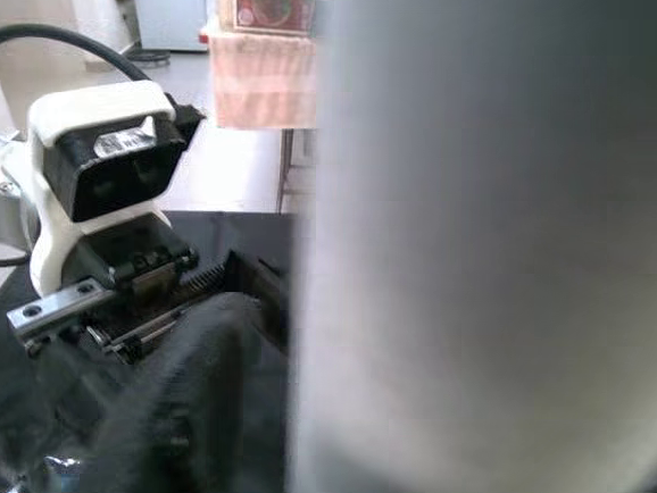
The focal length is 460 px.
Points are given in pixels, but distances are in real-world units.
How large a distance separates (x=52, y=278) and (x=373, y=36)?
175 millimetres

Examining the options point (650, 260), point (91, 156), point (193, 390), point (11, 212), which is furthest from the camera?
point (11, 212)

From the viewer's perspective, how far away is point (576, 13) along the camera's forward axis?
4.0 centimetres

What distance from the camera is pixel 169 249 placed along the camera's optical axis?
183 millimetres

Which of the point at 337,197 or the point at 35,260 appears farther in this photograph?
the point at 35,260

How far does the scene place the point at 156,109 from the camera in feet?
0.523

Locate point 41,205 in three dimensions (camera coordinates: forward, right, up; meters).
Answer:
(0.166, -0.107, 0.015)

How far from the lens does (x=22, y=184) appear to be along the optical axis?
194 mm

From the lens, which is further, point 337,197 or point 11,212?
point 11,212

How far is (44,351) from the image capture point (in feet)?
0.527

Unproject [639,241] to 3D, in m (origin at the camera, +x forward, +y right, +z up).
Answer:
(0.047, 0.031, 0.001)

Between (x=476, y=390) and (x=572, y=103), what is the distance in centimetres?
3.3

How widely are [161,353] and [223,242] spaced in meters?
0.345

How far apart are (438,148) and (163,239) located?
16.0cm

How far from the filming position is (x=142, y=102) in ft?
0.517

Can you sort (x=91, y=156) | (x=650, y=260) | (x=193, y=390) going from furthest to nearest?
(x=91, y=156)
(x=193, y=390)
(x=650, y=260)

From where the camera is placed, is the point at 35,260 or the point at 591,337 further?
the point at 35,260

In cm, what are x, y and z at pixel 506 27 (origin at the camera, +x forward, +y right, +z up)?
(4.2, 1.6, 2.0)

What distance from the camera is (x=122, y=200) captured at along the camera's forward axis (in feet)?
0.555

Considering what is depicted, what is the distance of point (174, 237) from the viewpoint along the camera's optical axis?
0.620ft

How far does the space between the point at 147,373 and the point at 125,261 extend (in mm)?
111

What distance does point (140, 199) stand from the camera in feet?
0.584

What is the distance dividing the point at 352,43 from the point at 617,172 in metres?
0.031
